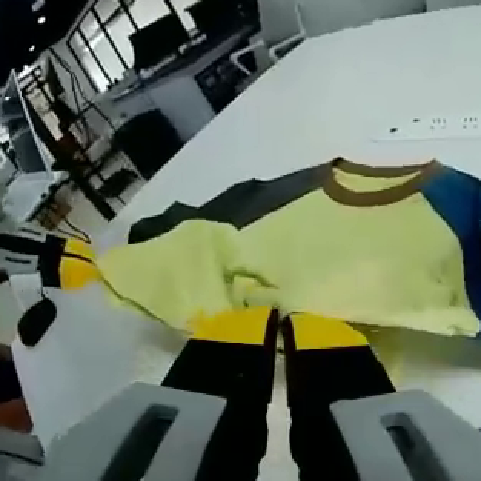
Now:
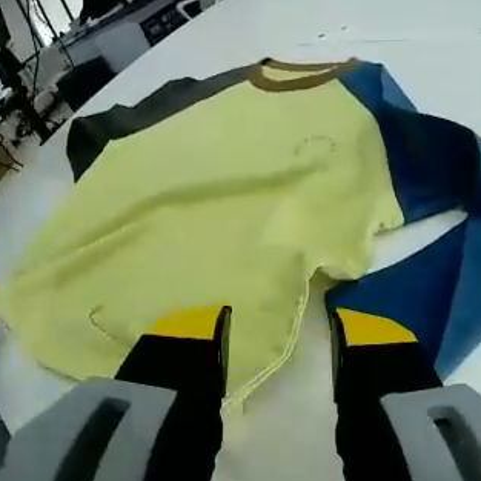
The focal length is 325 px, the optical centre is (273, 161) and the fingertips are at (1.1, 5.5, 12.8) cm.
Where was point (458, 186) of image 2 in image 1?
out of view
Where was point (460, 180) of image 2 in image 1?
out of view
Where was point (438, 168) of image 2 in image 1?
out of view
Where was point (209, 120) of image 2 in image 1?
[283, 237]
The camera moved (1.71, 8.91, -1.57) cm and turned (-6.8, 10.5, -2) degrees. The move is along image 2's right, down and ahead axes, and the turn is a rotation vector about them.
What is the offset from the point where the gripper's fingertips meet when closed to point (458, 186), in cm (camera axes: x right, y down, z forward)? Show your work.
Match in image 1: out of view, so can't triangulate
Estimated depth ≈ 17.7 cm
Right of the camera ≈ 11.5 cm
Down from the camera ≈ 1.6 cm
Offset = (right, down, depth) − fingertips = (11.5, 1.6, 17.7) − (1.1, 5.5, 12.8) = (10.4, -3.9, 4.9) cm
Is that point where the fingertips would close? no
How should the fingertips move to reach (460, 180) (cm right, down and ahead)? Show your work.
Match in image 1: out of view, so can't triangulate
Estimated depth ≈ 17.4 cm
Right of the camera ≈ 11.4 cm
Down from the camera ≈ 1.2 cm
Offset = (right, down, depth) − fingertips = (11.4, 1.2, 17.4) − (1.1, 5.5, 12.8) = (10.3, -4.3, 4.6) cm
Is that point where the fingertips would close? no
